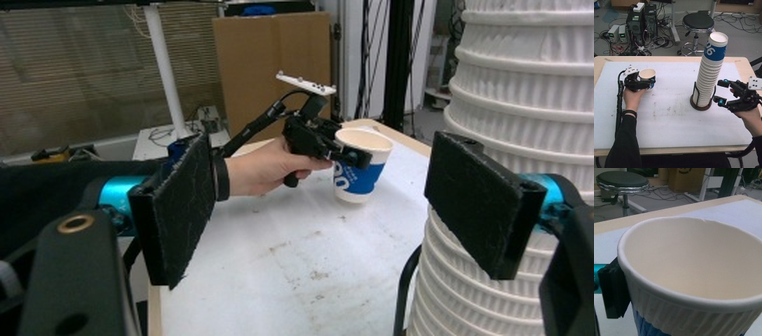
Q: How far do you reckon the cup located at (360, 174) is from point (485, 202)? No need to be exact.
A: 348 millimetres
Q: How far back is point (429, 95) relative to point (393, 307), as seen by the camera? No need to be exact.
A: 2747 millimetres
Q: From the camera, how far is the cup located at (360, 174)? No need to be exact.
A: 426 millimetres
Q: Which of point (569, 139) and point (178, 290) is at the greater distance from the camera?
A: Point (178, 290)
Q: How far away from the viewer does point (485, 202) sit? No need to be exact.
A: 80 millimetres
Q: whats closer to the camera point (318, 172) or point (297, 181)
A: Point (297, 181)
Q: How far does point (318, 172) sit from point (569, 139)? No need to be exact.
A: 486 millimetres
